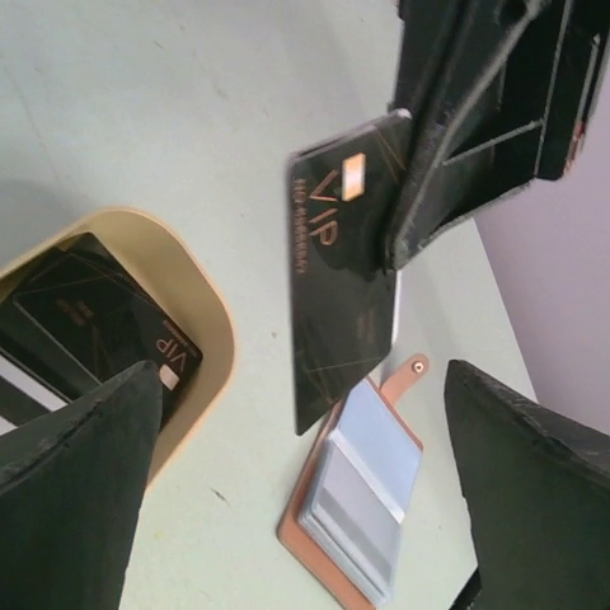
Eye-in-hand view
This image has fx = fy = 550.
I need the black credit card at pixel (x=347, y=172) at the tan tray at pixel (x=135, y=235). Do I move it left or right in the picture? left
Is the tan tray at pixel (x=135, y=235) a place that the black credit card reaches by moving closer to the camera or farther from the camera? farther
